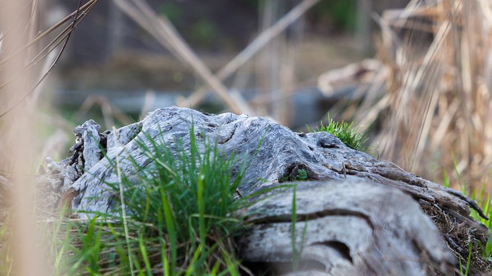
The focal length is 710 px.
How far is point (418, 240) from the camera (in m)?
1.010
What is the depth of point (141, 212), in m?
1.081
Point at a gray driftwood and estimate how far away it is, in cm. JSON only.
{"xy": [238, 141], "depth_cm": 123.2}
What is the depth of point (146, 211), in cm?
106.6
